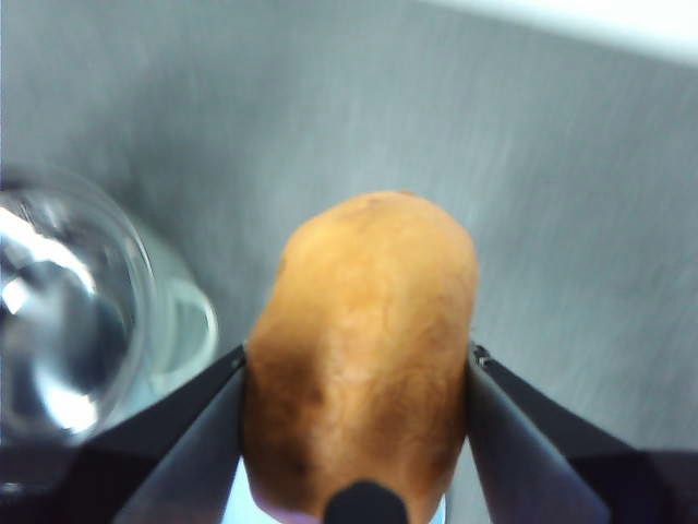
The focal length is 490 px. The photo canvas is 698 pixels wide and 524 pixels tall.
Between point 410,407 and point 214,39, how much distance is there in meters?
0.558

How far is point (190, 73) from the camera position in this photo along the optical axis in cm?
53.8

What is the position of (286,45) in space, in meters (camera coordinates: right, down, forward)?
(-0.079, -0.240, 0.550)

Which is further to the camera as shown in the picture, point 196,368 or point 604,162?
point 604,162

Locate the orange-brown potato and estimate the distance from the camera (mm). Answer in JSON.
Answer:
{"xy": [360, 349], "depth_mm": 94}

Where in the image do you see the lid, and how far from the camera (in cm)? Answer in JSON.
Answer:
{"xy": [65, 317], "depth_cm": 37.2}

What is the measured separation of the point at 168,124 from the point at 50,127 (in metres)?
0.123

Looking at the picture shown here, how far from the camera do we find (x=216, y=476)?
10.0cm

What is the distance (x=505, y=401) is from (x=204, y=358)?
26.8cm

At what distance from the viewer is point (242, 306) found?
18.10 inches

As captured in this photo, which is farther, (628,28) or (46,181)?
(628,28)

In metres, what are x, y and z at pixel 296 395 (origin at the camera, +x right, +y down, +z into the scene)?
(-0.012, 0.027, 0.098)

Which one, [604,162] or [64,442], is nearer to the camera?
[64,442]

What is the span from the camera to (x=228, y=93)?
1.739ft

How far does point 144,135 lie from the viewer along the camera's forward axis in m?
0.514

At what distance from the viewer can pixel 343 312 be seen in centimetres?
9.7

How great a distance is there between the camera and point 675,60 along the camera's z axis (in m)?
0.548

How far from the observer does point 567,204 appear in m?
0.493

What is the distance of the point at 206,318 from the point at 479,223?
279mm
